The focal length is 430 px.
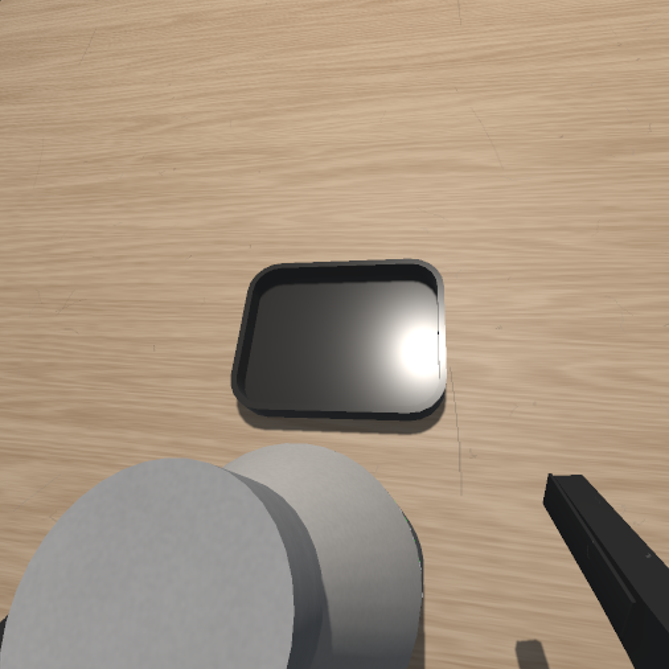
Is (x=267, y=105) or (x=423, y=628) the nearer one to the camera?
(x=423, y=628)

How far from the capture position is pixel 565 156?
0.793 ft

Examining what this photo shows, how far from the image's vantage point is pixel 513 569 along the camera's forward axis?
0.16 meters

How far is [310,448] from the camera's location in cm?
9.0

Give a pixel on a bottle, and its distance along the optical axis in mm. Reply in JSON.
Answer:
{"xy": [220, 586], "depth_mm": 43}

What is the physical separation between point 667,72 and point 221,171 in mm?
283

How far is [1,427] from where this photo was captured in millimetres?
234

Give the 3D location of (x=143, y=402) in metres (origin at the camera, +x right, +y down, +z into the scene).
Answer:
(-0.097, 0.035, 0.225)

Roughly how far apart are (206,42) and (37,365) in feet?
0.95

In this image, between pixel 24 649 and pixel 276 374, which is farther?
pixel 276 374

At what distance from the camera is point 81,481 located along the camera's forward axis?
0.21m

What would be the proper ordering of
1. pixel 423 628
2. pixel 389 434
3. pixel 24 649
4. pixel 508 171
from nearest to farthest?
pixel 24 649, pixel 423 628, pixel 389 434, pixel 508 171

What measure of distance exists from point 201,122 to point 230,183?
0.232 ft

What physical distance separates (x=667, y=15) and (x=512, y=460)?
1.031 ft

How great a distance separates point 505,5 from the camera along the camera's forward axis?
0.31 meters

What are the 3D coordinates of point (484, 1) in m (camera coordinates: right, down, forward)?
(0.112, -0.247, 0.317)

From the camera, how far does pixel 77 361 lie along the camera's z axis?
244mm

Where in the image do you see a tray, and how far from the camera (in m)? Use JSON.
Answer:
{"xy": [343, 341], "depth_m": 0.214}

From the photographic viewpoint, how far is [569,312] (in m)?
0.20
